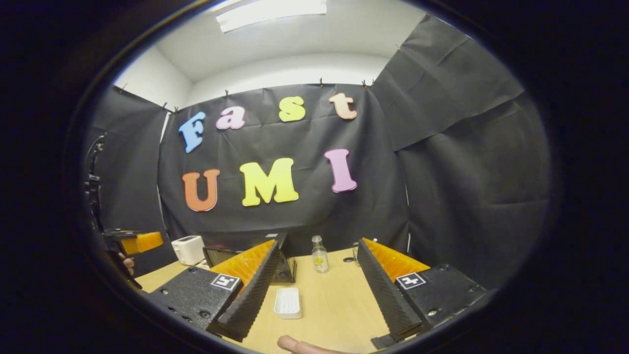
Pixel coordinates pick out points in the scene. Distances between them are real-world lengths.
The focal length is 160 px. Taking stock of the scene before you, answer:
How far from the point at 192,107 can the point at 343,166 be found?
1466 millimetres

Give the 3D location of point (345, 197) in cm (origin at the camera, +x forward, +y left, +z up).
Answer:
(97.6, -19.2, -12.5)

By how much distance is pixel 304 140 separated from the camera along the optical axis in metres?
1.039

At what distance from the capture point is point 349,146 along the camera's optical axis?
3.392 ft

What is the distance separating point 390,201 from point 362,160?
0.374m

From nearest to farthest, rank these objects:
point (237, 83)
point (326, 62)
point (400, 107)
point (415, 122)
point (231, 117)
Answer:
point (415, 122)
point (400, 107)
point (231, 117)
point (237, 83)
point (326, 62)

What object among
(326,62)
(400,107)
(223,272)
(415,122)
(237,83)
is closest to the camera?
(223,272)

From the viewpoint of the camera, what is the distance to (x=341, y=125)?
107.5cm

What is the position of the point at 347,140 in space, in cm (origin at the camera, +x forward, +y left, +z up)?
(104.4, -22.4, 31.5)

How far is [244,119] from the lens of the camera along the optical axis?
1.028 metres

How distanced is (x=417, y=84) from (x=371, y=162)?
2.286 feet

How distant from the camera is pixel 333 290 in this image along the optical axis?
43.2 cm

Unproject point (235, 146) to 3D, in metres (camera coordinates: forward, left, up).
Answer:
(0.985, 0.562, 0.273)

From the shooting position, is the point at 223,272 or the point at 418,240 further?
the point at 418,240

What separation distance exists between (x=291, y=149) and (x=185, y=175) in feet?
2.691

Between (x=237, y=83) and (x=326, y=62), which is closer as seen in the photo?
(x=237, y=83)

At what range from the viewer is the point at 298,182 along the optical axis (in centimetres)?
98.0

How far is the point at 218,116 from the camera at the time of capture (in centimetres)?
97.6

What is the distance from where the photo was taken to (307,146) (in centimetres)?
102.9

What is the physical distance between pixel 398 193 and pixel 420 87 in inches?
32.22

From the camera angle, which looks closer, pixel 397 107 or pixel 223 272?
pixel 223 272

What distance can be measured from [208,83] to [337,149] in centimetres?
185.6

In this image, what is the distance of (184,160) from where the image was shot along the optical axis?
0.869 meters
